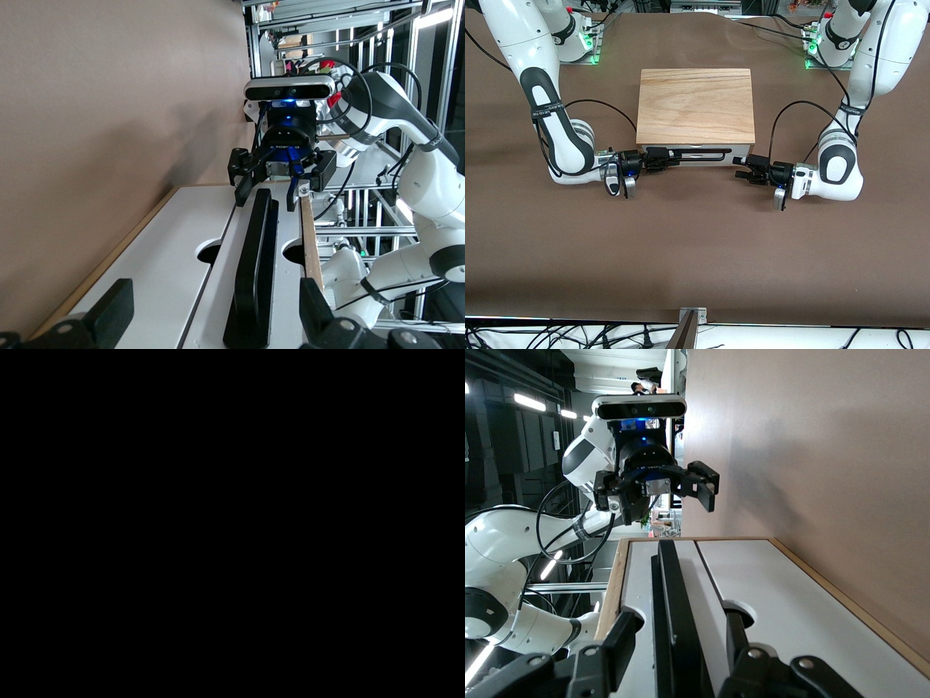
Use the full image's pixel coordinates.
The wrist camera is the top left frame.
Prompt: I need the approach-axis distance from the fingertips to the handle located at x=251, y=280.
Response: About 3.1 centimetres

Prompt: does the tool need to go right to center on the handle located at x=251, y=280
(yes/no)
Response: Yes

